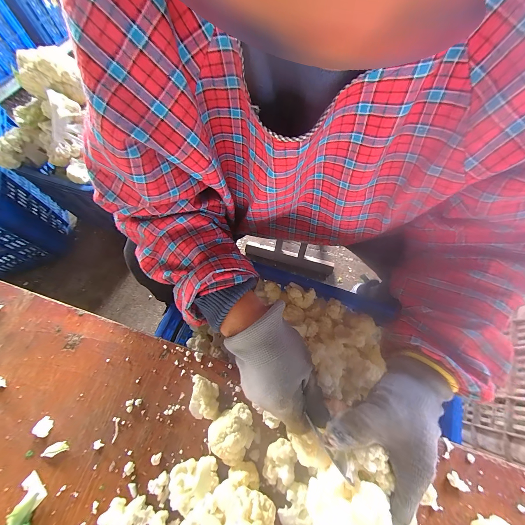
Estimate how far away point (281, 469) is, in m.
0.26
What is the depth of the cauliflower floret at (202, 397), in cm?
31.3
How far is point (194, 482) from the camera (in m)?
0.26
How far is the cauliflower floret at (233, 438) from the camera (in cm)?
29.4
